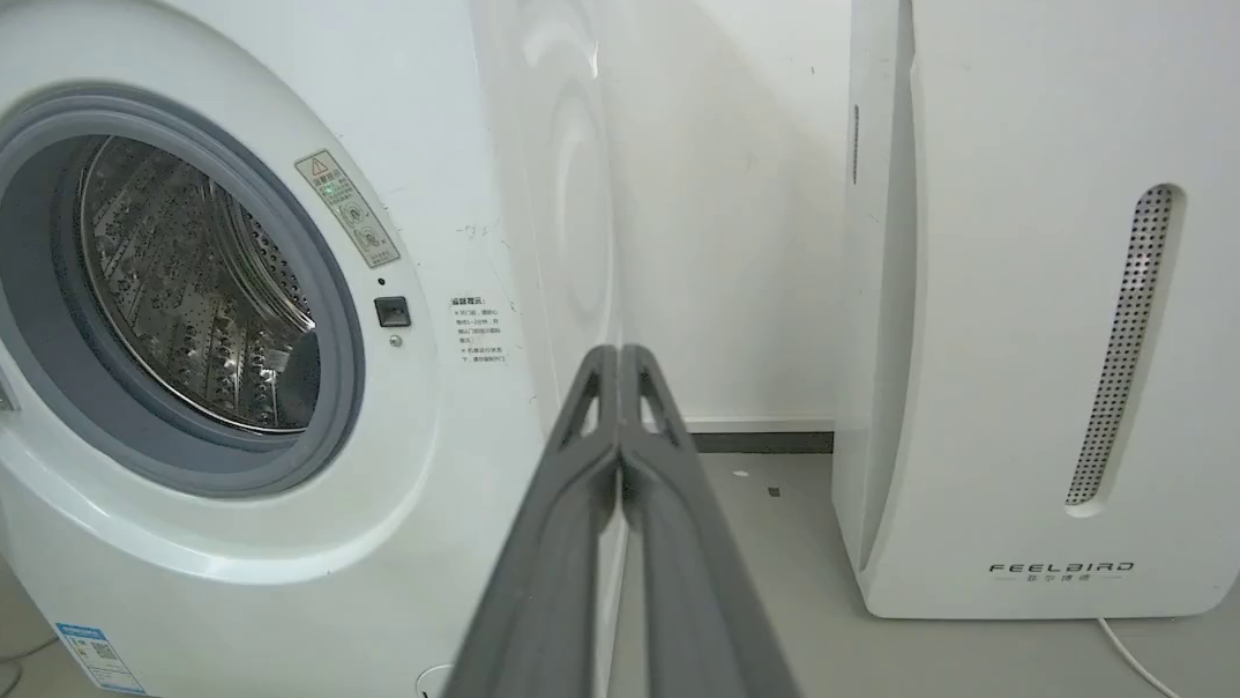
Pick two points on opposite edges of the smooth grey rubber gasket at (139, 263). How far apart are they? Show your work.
True size ~ 33.6 cm
Endpoints: (16, 113), (313, 474)
Size in pixels = sqrt((313 - 16)**2 + (474 - 113)**2) = 467 px
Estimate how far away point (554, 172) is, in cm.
47.0
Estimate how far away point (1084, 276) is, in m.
0.45
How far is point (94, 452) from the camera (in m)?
0.51
